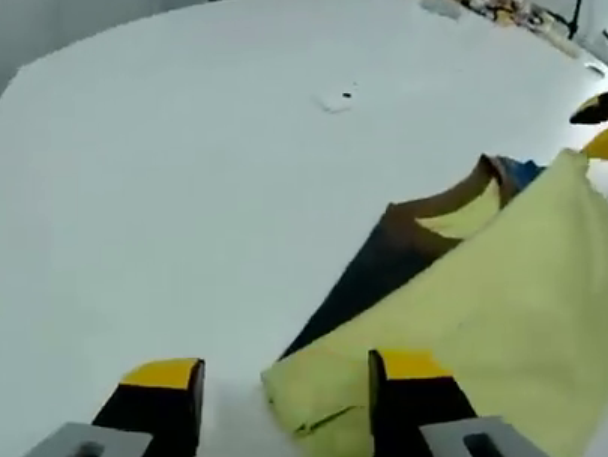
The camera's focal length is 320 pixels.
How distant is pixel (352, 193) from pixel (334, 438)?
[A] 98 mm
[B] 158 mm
B
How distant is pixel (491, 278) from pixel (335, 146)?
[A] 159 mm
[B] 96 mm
A
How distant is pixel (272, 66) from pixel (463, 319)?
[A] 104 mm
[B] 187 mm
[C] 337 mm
C
